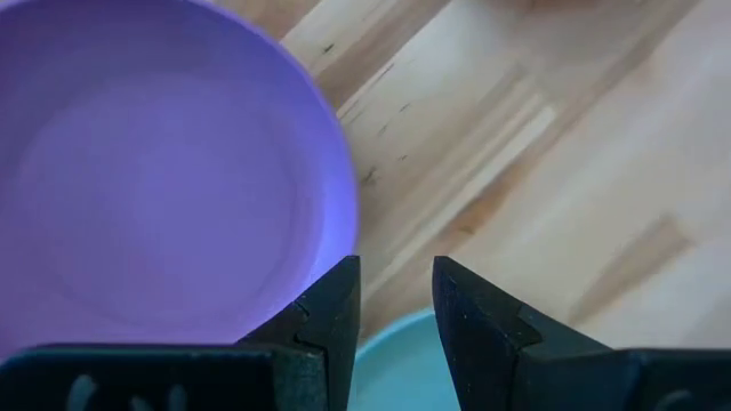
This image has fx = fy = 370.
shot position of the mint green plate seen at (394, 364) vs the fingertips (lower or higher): lower
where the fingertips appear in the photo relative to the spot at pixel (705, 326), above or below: above
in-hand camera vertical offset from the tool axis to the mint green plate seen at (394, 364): 0.11m down
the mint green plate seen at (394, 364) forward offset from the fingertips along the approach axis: 0.08m
